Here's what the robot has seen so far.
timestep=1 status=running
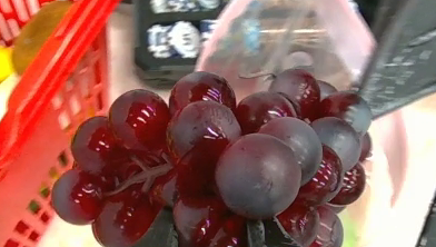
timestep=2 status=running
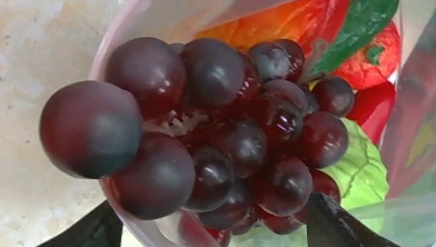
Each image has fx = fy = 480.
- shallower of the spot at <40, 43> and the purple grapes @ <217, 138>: purple grapes @ <217, 138>
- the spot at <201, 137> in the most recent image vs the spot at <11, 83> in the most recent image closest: spot at <201, 137> in the most recent image
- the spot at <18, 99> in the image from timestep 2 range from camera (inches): 12.8
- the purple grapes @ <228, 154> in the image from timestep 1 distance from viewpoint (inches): 4.5
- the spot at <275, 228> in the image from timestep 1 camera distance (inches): 4.5
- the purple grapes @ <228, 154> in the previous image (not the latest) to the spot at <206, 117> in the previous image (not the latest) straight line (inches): 0.6
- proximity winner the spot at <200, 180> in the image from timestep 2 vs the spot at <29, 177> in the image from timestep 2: spot at <200, 180> in the image from timestep 2
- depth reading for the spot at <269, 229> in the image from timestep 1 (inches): 4.5
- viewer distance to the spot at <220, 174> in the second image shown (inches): 5.2
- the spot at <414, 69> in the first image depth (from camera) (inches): 8.0
